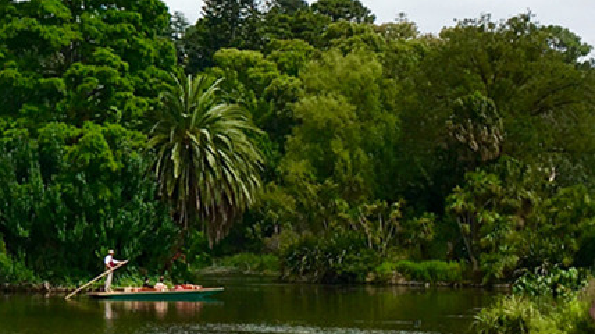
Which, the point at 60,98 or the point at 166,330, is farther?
the point at 60,98

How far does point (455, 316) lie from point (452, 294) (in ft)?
59.6

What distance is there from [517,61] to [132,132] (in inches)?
1154

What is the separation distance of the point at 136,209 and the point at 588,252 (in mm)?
23947

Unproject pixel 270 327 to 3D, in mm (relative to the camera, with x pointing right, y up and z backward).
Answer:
(-825, -4945, -38560)

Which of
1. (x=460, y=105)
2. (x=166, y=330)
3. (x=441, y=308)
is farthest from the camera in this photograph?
(x=460, y=105)

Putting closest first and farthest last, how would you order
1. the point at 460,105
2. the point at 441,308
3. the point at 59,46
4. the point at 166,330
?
the point at 166,330
the point at 441,308
the point at 59,46
the point at 460,105

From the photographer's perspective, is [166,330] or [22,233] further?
[22,233]

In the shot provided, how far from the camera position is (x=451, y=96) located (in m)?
77.7

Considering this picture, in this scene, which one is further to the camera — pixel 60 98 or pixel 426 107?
pixel 426 107

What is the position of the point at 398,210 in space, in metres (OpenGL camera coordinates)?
(6.35, -2.76, -78.15)

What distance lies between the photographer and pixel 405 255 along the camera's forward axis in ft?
256

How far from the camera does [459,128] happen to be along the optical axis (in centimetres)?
7451

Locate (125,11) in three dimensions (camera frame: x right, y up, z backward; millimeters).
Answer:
(-8271, 7489, -60499)

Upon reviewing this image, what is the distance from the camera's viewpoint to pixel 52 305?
162ft

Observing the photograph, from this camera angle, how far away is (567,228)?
6651 centimetres

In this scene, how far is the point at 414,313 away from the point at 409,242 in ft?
106

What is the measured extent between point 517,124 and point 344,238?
1283 centimetres

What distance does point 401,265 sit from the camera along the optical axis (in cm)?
7504

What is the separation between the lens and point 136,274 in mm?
60029

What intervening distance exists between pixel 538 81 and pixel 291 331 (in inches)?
1791

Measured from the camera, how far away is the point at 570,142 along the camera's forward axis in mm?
77203

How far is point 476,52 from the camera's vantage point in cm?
7862
